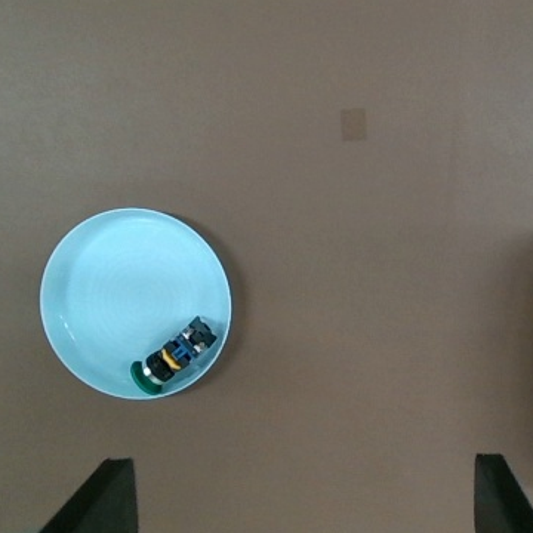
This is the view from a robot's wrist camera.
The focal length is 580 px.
Not the length, the width: how wide is the blue plate?
A. 34.5 cm
B. 120.3 cm
C. 18.4 cm
D. 64.4 cm
Answer: C. 18.4 cm
For this image, determine the depth of the blue plate.
A. 56.3 cm
B. 38.5 cm
Answer: A. 56.3 cm
